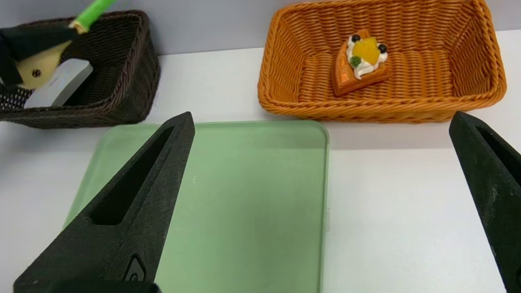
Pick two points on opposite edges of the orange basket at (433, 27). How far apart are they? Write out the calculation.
True span ≈ 29.6 cm
Edges: (261, 70), (499, 51)
Span in pixels = √((499 - 261)² + (70 - 51)²) = 239 px
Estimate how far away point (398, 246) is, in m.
0.394
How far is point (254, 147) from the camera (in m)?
0.499
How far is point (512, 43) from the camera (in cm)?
50.8
